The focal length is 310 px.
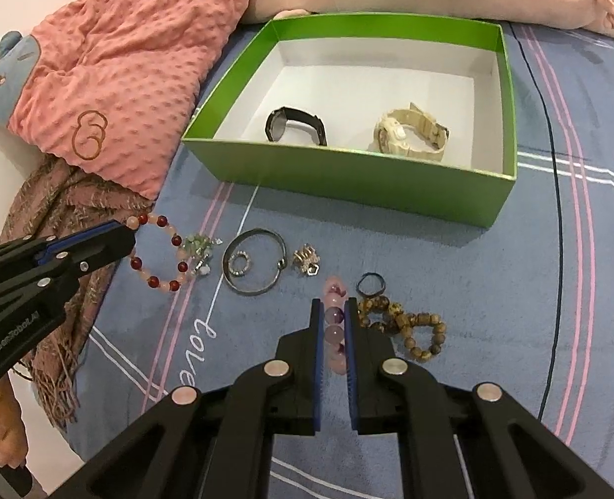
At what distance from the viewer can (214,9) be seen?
0.34 m

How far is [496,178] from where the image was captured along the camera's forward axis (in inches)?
6.13

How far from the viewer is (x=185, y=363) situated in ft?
0.83

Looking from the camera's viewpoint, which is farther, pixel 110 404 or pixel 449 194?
pixel 110 404

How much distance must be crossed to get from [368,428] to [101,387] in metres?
0.35

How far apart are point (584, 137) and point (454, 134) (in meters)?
0.16

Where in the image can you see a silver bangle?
(254, 270)

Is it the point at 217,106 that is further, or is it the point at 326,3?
the point at 326,3

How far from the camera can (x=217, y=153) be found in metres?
0.25

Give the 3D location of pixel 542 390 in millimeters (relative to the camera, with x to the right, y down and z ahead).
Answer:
(170, 110, 158)

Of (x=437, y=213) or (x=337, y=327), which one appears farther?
(x=437, y=213)

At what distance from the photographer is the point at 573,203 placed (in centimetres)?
19.4

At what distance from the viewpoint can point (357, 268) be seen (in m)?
0.24

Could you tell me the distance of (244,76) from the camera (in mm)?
300

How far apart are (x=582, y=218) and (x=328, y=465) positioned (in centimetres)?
29.6

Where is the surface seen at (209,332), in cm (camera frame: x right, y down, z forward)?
(-8.7, 7.4, 25.7)

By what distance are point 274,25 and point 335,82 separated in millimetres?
113

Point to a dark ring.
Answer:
[372,285]

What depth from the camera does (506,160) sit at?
0.18 m

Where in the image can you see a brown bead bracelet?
(401, 319)
